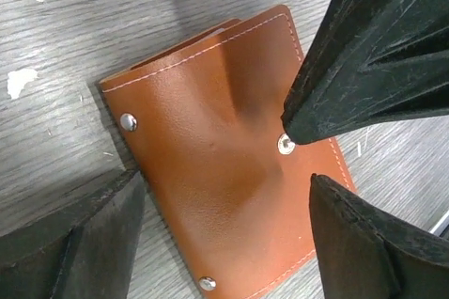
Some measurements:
The separation between the fingertips and the brown card holder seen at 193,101 measures 32 millimetres.
The lateral move that lines the hand up with the small metal stud seen at 127,119 is 33 millimetres left.
